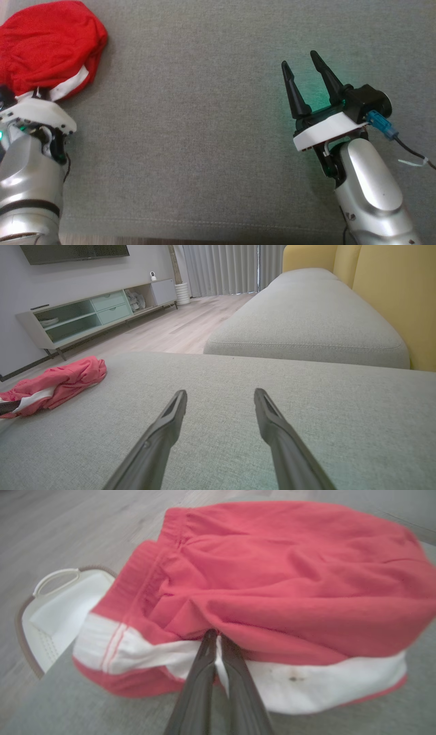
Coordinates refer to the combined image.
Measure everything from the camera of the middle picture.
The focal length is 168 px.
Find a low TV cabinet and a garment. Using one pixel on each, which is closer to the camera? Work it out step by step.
Low TV cabinet: at (92, 313), depth ≈ 185.6 cm
Garment: at (58, 382), depth ≈ 28.0 cm
Depths: 28.0 < 185.6
Answer: garment
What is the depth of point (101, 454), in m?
0.181
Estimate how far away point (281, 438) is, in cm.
7.2
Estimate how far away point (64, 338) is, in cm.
169.0
